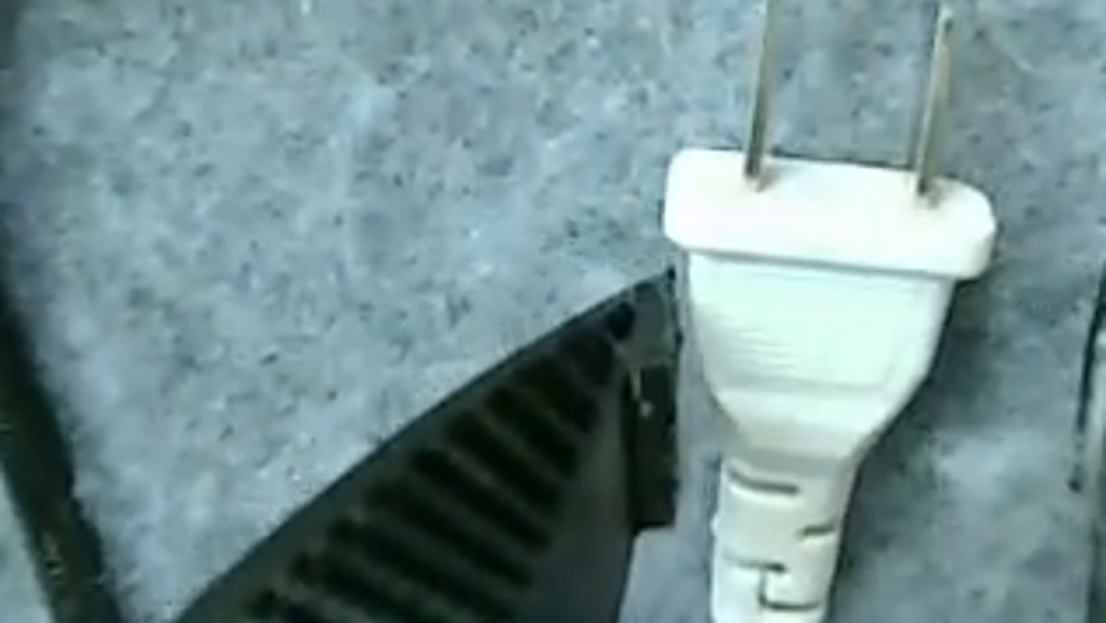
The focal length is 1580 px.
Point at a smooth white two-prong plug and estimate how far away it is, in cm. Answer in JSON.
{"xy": [824, 274], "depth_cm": 11.5}
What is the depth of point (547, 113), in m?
0.125
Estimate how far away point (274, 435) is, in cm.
13.4
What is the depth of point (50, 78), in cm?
12.7
